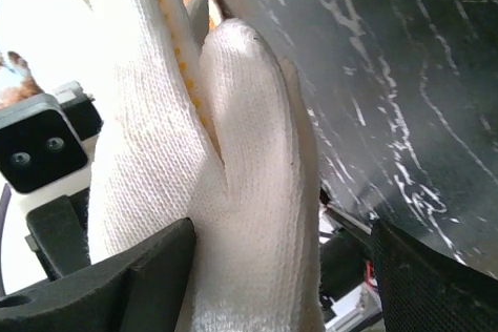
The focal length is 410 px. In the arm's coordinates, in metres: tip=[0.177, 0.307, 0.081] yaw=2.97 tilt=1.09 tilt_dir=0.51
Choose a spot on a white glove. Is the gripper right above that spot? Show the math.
White glove: at (206, 141)
Where the gripper would land: (435, 126)
Offset right in the picture ≈ -0.039 m
Offset up in the picture ≈ 0.012 m (measured in the arm's xy plane; from this camera angle, the point appears below the landing spot)
Picture right, in the arm's axes = (cos(yaw), sin(yaw)) = (cos(2.97), sin(2.97)) = (-0.985, 0.171)
Picture up, in the arm's axes = (-sin(yaw), cos(yaw)) = (-0.171, -0.985)
Move = offset right × picture right + offset up × picture up = -0.039 × (-0.985, 0.171) + 0.012 × (-0.171, -0.985) = (0.036, -0.018) m
Goal = tip + move = (0.177, 0.307) + (0.036, -0.018) = (0.213, 0.289) m
Length of the move = √(0.036² + (-0.018)²) = 0.040 m
Lined up (within 0.02 m)? 0.040 ≥ 0.02, so no
